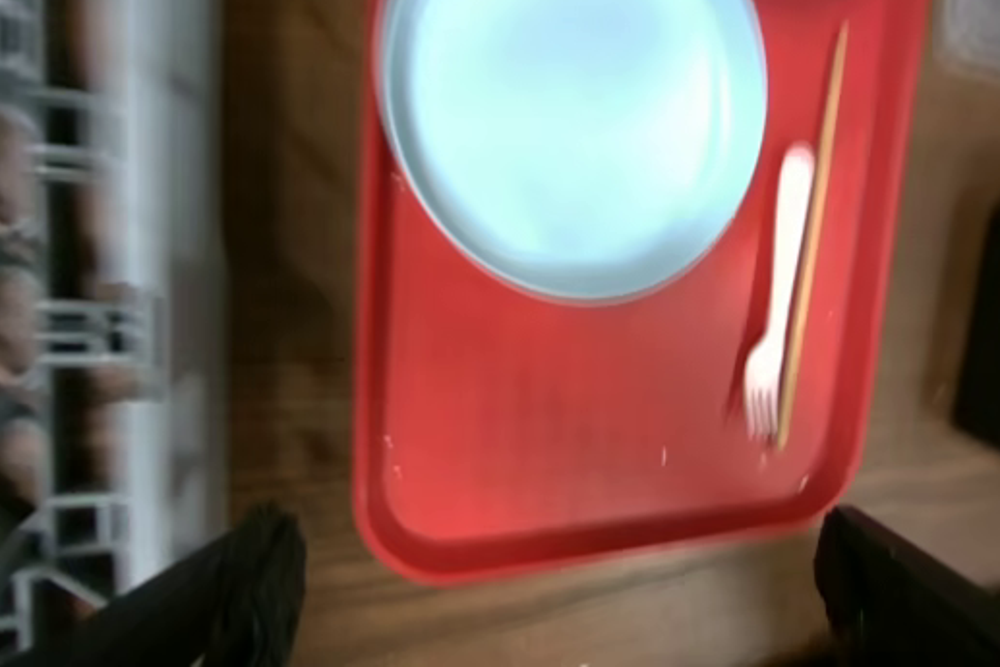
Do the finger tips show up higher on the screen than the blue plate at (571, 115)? No.
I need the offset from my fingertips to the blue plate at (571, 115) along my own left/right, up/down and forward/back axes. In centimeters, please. The blue plate at (571, 115) is 0.5 cm right, 3.0 cm up and 23.1 cm forward.
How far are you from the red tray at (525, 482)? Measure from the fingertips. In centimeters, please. Approximately 22.0 cm.
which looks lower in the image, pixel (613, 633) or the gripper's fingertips Pixel (613, 633) is lower in the image.
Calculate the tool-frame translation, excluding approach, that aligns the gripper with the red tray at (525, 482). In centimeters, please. To line the gripper up with the red tray at (525, 482) in its own frame, it should move 1.8 cm left and 13.6 cm down.
